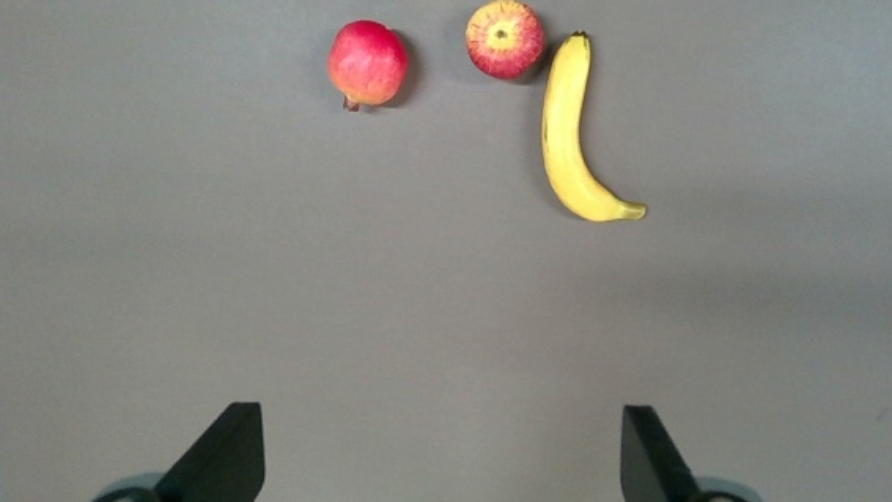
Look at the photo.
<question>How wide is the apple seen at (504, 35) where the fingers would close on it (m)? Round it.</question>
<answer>0.07 m.</answer>
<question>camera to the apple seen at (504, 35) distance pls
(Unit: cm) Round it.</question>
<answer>55 cm.</answer>
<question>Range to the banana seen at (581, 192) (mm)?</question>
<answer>594 mm.</answer>
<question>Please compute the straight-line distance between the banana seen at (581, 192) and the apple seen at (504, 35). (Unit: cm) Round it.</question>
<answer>17 cm.</answer>
